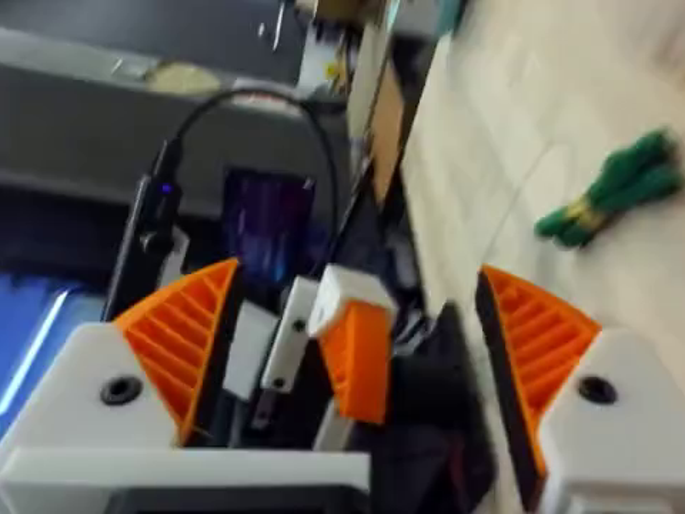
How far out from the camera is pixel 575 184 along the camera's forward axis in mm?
368

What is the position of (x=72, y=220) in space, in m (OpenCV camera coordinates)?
(-1.676, -0.226, 3.242)

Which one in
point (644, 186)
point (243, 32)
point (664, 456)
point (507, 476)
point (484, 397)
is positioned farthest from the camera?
point (243, 32)

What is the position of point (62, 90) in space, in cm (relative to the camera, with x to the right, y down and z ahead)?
(-156.9, -93.2, 291.5)

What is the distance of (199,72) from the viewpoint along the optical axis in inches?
132.46

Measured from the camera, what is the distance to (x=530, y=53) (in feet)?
1.555

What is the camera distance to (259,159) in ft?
10.248

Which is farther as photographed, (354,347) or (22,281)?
(22,281)

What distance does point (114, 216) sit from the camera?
3.364 metres

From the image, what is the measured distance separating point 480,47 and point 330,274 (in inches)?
17.79

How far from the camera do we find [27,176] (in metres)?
3.136

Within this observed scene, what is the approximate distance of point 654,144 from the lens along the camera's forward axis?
0.885 ft

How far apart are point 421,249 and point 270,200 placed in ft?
4.663

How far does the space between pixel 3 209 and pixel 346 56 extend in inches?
122.60

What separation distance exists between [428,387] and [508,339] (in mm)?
284

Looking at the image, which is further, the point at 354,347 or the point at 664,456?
the point at 354,347

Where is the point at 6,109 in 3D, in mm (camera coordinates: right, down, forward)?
(-1896, -835, 2940)

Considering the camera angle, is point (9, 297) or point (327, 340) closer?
point (327, 340)

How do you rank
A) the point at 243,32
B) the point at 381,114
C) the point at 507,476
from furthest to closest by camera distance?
the point at 243,32 > the point at 381,114 > the point at 507,476

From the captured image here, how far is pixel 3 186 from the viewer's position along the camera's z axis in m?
3.179

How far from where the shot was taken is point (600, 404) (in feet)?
0.475

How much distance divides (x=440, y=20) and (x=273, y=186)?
4.533 feet

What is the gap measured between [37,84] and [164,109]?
2.242ft
